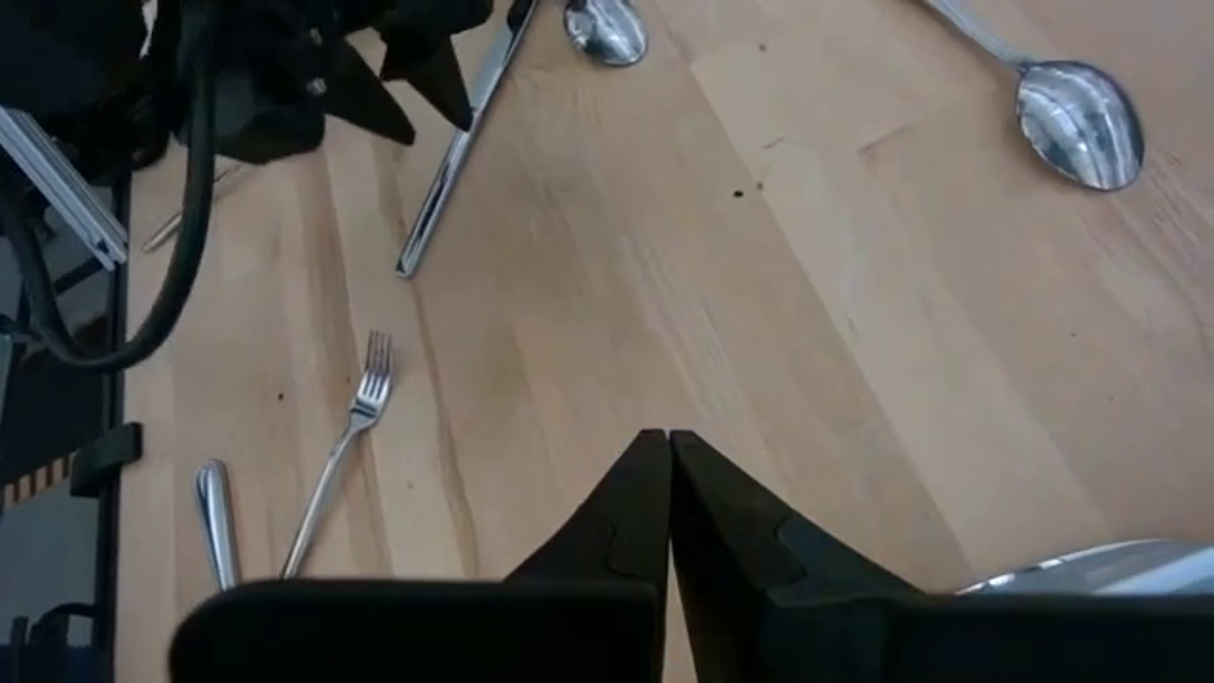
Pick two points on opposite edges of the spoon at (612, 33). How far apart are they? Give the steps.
Physical size ≈ 4.6 cm
Edge pixels: (568, 33), (645, 33)
Apparent size = 645 − 568 = 77 px
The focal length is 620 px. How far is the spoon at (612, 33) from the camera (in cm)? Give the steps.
Depth = focal length × physical size / apparent size = 620 × 4.6 / 77 = 37.0 cm
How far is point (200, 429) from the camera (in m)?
0.38
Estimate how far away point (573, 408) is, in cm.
29.1
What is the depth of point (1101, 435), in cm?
21.5
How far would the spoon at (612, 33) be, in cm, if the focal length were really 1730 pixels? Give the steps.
Depth = focal length × physical size / apparent size = 1730 × 4.6 / 77 = 103.4 cm
